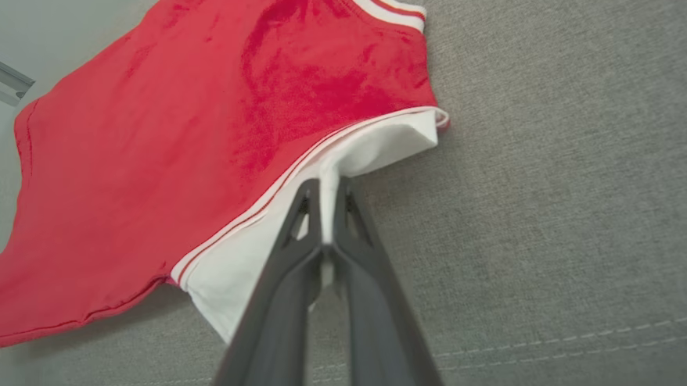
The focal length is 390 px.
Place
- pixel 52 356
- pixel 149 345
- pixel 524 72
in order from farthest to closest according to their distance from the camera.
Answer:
1. pixel 52 356
2. pixel 149 345
3. pixel 524 72

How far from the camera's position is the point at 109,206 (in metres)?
0.298

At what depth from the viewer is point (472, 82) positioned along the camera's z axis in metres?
0.191

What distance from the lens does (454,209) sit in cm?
18.3

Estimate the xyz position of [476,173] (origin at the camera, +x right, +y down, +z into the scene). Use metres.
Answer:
(0.061, -0.009, 0.181)

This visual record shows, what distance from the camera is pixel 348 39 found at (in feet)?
0.729

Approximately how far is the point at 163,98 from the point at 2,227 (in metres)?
0.273

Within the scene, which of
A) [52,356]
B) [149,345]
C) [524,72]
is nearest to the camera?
[524,72]

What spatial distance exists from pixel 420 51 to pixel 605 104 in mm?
86

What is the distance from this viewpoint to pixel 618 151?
16.1cm

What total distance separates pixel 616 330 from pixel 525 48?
0.410ft

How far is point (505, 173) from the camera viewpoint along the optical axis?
17.7 cm

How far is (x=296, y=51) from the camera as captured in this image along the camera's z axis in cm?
23.6

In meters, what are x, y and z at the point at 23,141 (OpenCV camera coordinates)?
(-0.374, -0.058, 0.412)

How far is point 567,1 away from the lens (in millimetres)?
181

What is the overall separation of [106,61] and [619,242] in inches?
18.17

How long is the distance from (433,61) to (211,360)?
214 mm

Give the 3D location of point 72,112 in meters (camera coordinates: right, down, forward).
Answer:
(-0.294, -0.086, 0.386)

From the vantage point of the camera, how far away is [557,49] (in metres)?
0.178

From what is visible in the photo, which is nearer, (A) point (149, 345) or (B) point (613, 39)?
(B) point (613, 39)

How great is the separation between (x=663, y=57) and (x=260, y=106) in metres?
0.198

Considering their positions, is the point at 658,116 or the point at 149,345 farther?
the point at 149,345

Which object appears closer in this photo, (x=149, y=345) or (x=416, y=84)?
(x=416, y=84)
